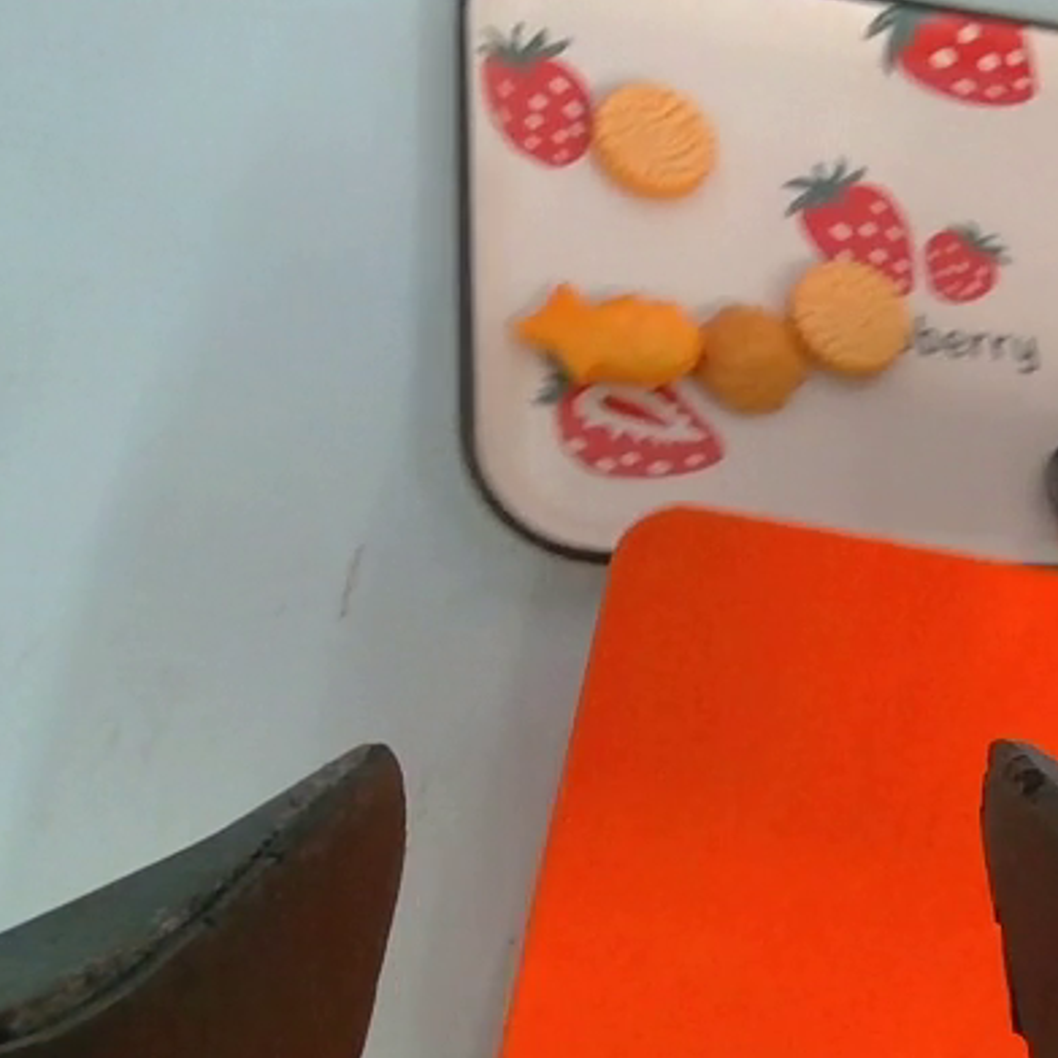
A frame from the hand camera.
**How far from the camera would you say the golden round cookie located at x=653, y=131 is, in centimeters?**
44.5 cm

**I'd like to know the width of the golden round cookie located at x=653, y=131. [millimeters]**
47 mm

